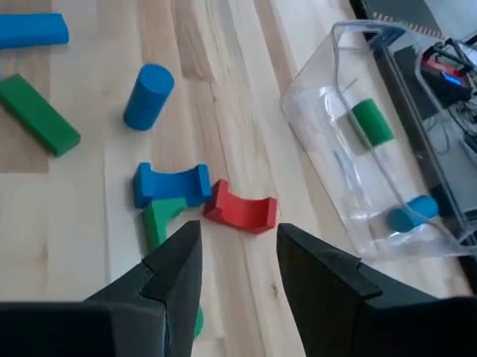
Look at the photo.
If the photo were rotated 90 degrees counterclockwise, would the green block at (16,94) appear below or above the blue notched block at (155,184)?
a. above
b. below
b

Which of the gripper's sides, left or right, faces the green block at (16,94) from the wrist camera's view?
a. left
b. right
a

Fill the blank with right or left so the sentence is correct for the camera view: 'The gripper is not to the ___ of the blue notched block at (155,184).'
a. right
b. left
b

